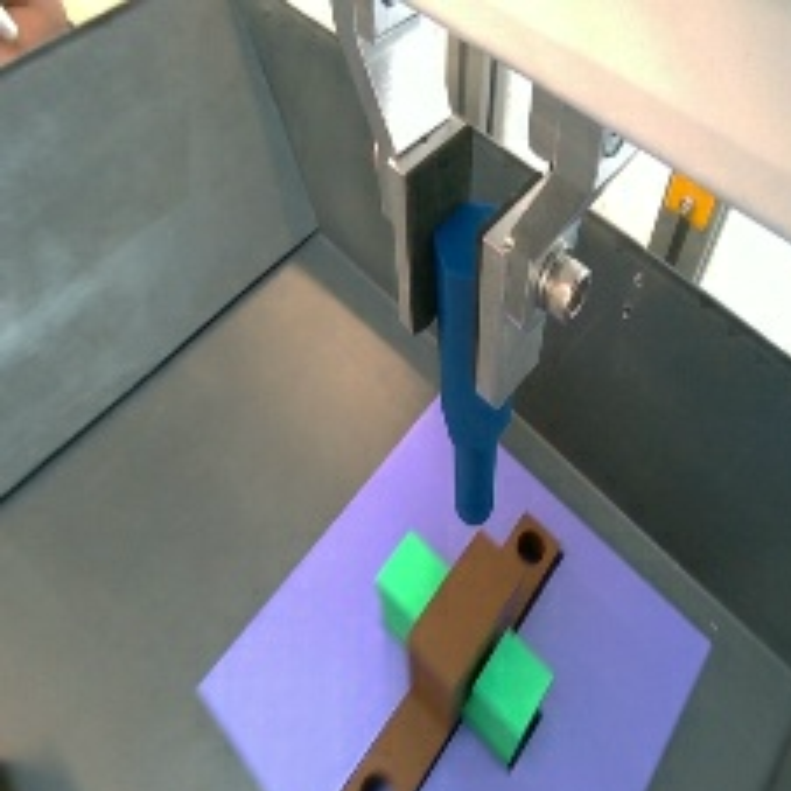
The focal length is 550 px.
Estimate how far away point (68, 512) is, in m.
0.440
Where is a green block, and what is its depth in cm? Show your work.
Position in the image: (509, 691)
Opposite edges: (485, 741), (530, 650)
Size in the image = sqrt((530 - 485)**2 + (741 - 650)**2) = 102 px
Actual size ~ 5.3 cm
Distance = focal length * actual size / size in the image = 550 * 5.3 / 102 = 28.6 cm
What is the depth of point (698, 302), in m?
0.350
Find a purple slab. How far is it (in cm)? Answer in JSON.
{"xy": [313, 680], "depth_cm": 33.5}
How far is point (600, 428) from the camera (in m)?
0.434
